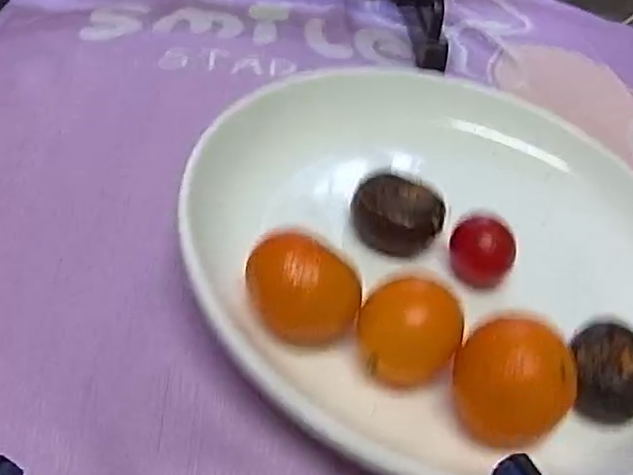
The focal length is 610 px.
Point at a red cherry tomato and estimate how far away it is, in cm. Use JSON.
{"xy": [481, 249], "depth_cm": 24.2}
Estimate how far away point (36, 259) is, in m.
0.248
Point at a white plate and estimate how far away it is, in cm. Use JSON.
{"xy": [583, 148], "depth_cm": 30.6}
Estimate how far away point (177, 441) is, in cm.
20.3
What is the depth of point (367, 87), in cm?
31.8
